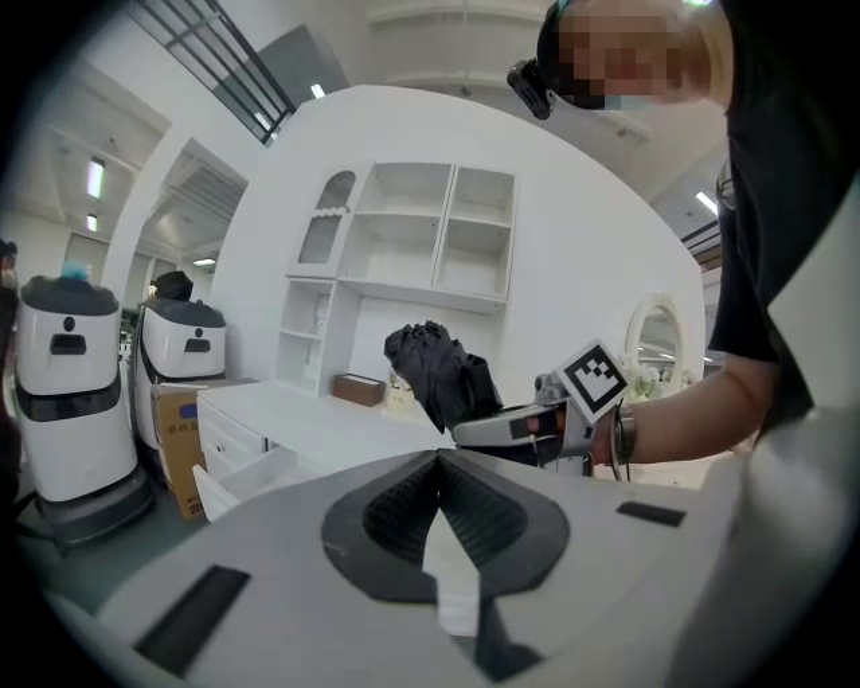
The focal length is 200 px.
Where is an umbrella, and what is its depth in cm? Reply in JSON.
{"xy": [437, 370], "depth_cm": 21.6}
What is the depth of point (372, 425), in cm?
65.2
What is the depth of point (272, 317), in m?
1.102
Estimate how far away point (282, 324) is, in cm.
82.7
